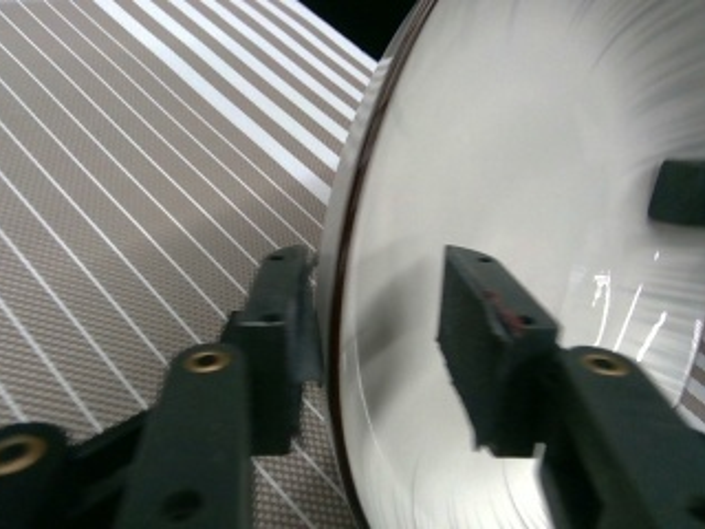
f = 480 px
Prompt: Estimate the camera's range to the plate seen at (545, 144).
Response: Somewhere near 145 millimetres.

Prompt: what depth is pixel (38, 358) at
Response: About 131 millimetres.

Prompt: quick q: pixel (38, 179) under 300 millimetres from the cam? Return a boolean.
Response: true

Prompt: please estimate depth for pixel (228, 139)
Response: It's about 218 millimetres away.

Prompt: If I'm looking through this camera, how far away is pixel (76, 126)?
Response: Maybe 190 millimetres.

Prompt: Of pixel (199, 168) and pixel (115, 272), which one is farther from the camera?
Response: Looks like pixel (199, 168).

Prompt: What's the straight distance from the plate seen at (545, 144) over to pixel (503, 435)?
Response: 100 millimetres

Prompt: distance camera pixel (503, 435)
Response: I'd estimate 76 millimetres.

